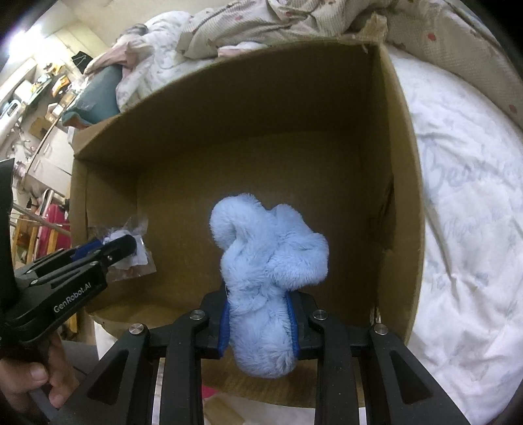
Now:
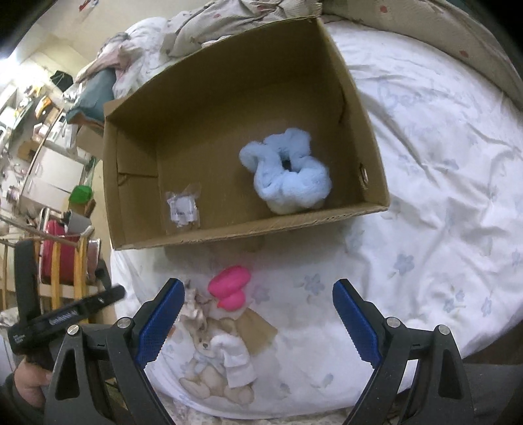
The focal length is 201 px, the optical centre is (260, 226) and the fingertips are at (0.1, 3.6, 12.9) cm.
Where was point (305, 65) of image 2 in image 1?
[341, 114]
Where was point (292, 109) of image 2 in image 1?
[313, 177]
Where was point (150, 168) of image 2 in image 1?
[128, 213]
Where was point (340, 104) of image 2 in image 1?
[383, 198]
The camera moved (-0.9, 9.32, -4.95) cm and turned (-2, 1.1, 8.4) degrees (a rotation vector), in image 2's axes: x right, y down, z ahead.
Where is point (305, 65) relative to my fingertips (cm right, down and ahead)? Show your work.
Same point in image 1: (341, 114)
Lens distortion: too large to triangulate
Depth by eye ≈ 17.8 cm
Right of the camera ≈ 5.5 cm
Down from the camera ≈ -19.3 cm
Offset = (right, down, depth) - fingertips = (5.5, -19.3, 17.8) - (0.1, 3.6, 12.9) = (5.4, -22.9, 4.9) cm
If I closed now, would that point be between the fingertips? no
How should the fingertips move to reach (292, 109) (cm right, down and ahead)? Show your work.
Same point in image 1: (313, 177)
Lens distortion: too large to triangulate
Depth by eye ≈ 21.4 cm
Right of the camera ≈ 4.0 cm
Down from the camera ≈ -14.4 cm
Offset = (right, down, depth) - fingertips = (4.0, -14.4, 21.4) - (0.1, 3.6, 12.9) = (3.9, -18.0, 8.5) cm
If I closed now, would that point be between the fingertips? no
